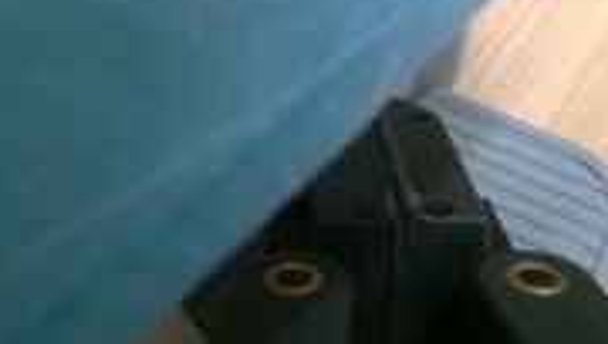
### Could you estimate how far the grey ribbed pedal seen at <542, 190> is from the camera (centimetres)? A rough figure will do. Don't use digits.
twelve centimetres

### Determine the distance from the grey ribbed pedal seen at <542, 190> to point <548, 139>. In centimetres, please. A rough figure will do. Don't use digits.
one centimetre

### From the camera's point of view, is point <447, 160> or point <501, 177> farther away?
point <501, 177>

